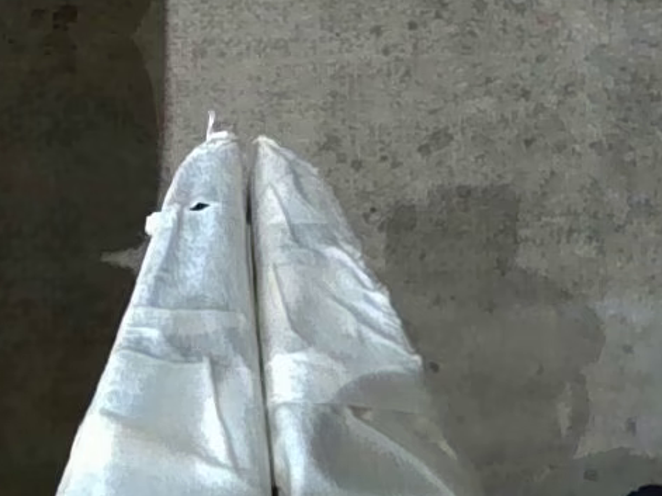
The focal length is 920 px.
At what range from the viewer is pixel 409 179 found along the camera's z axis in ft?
2.089

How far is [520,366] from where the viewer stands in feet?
2.121

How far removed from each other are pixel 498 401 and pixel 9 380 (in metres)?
0.325

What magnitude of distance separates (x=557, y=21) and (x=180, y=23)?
0.259 m

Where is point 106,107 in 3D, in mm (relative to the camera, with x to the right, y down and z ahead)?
(-152, -94, 597)

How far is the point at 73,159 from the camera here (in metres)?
0.591

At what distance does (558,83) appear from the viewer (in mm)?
660

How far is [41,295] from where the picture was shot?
0.583 metres

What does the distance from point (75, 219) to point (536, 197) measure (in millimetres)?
312

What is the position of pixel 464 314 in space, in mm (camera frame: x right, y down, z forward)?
(85, 44, 641)

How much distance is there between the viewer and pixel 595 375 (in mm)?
656

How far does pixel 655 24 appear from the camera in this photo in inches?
26.55

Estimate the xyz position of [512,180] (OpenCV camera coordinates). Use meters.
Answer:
(0.118, -0.046, 0.651)

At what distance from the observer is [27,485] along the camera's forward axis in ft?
1.891

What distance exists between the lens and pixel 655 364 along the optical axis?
0.665 metres
